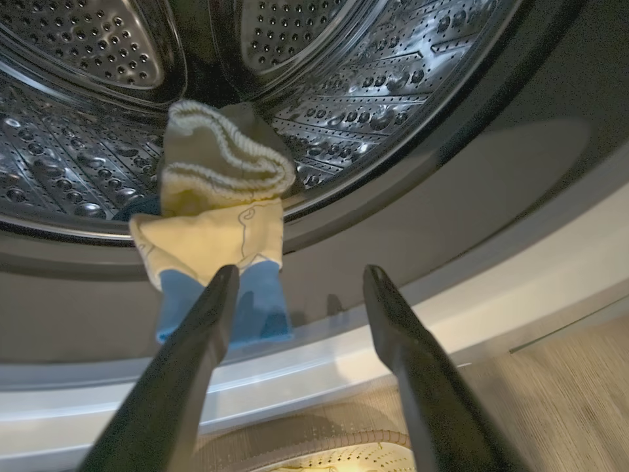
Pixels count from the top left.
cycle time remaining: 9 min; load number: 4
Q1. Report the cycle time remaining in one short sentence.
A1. The cycle has 9 minutes remaining.

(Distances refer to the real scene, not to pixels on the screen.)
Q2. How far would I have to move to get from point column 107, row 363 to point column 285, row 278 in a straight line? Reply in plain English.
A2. Estimated: 9.7 centimetres.

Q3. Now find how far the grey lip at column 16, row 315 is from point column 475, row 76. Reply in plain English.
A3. ~24.1 centimetres

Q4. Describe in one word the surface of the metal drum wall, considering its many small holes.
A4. Perforated

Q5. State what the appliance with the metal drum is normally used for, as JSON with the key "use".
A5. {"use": "washing clothes"}

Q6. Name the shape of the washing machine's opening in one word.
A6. Round

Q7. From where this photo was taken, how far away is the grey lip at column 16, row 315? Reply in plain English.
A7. 14.0 centimetres or so.

